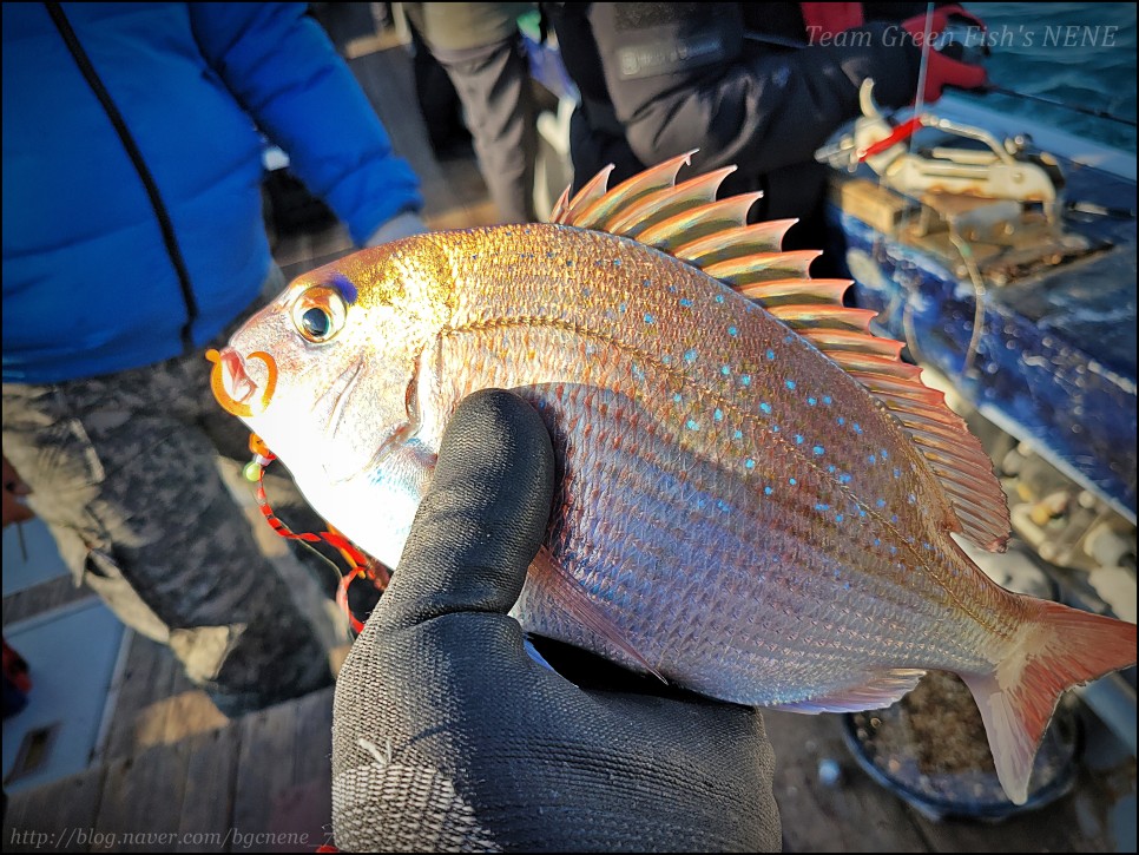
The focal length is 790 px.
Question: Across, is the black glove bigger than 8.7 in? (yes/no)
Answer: No.

